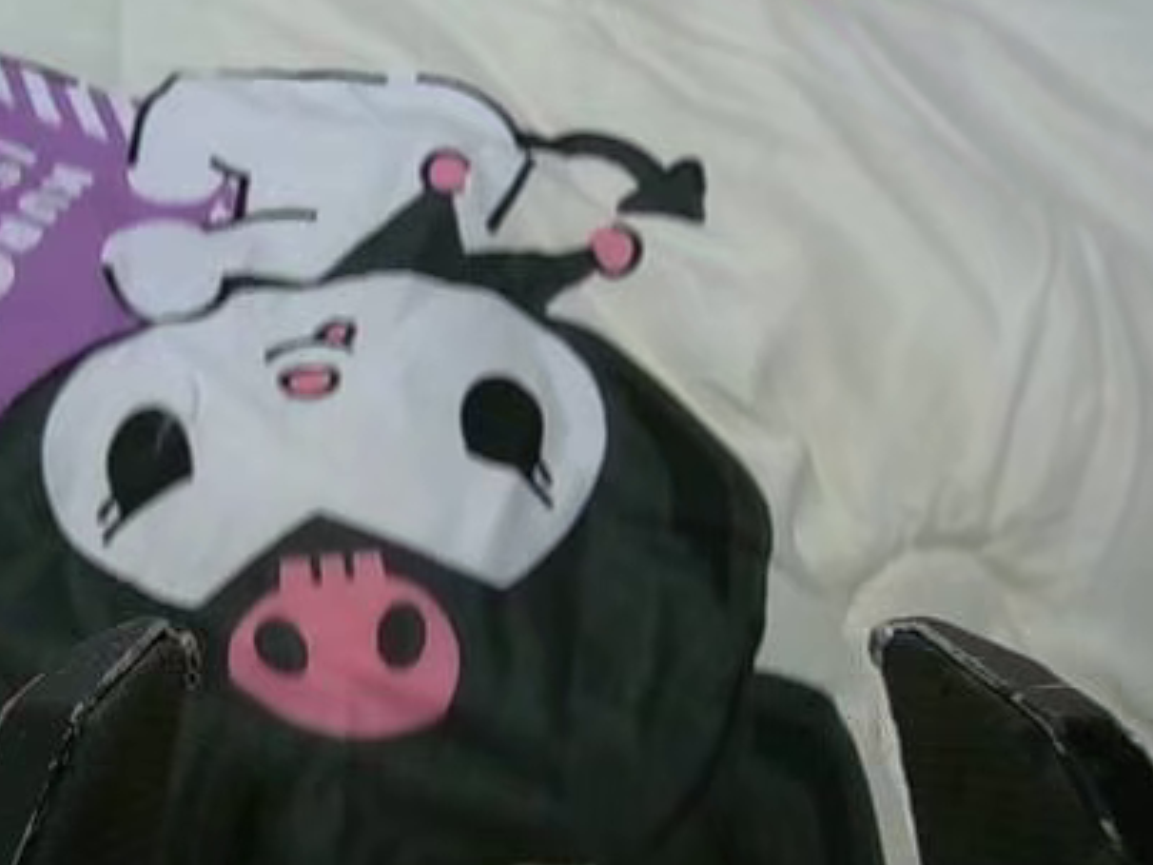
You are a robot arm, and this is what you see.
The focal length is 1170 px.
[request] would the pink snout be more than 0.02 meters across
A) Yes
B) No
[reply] A
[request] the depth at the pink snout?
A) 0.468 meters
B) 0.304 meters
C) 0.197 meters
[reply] C
